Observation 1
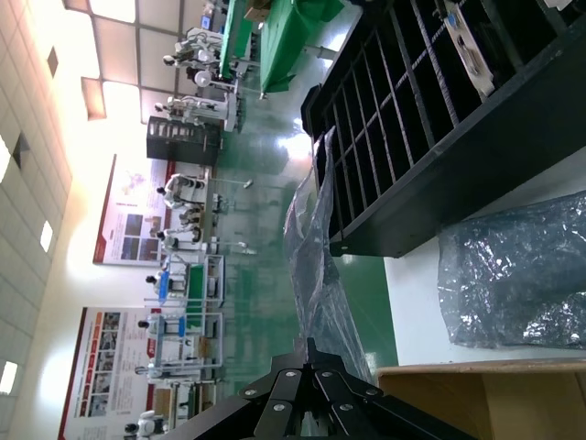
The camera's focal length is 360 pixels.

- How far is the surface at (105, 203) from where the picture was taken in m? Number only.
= 7.06
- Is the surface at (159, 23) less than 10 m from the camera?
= yes
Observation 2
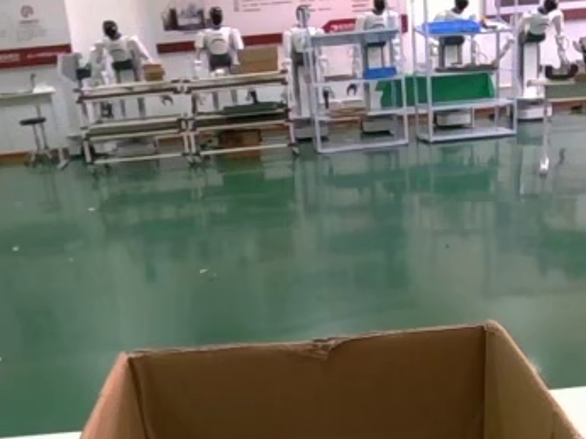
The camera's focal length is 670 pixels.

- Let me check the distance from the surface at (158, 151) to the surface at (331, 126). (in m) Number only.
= 1.72
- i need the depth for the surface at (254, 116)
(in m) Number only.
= 6.35
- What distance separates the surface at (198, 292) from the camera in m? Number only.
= 3.31
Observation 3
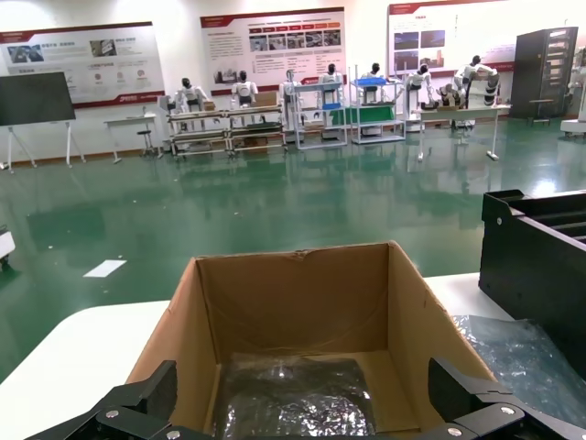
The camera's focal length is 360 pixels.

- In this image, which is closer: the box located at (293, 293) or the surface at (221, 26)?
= box located at (293, 293)
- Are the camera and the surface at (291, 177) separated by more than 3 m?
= yes
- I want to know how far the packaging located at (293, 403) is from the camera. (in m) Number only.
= 0.40
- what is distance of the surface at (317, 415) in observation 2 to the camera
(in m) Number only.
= 0.43
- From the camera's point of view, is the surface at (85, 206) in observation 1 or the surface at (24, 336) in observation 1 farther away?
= surface at (85, 206) in observation 1
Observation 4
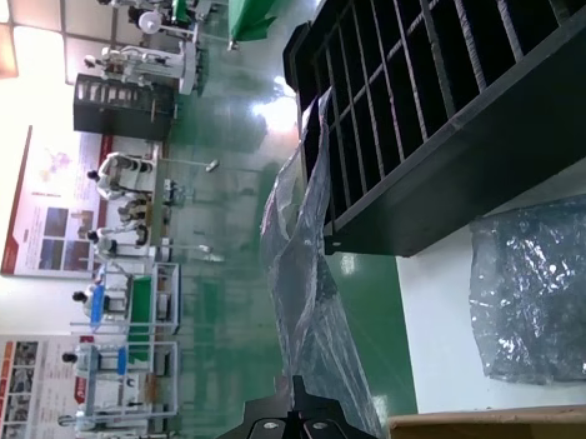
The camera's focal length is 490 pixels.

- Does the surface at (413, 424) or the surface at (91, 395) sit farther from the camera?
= surface at (91, 395)
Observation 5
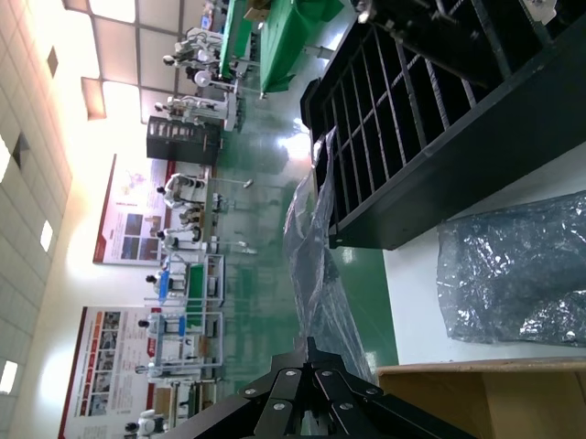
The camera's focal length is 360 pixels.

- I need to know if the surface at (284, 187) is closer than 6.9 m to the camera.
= yes
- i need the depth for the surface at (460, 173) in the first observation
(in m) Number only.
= 0.41
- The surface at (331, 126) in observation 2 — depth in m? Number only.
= 6.73
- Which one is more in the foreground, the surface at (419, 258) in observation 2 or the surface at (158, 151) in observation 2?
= surface at (419, 258) in observation 2
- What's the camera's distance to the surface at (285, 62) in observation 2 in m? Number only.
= 6.71
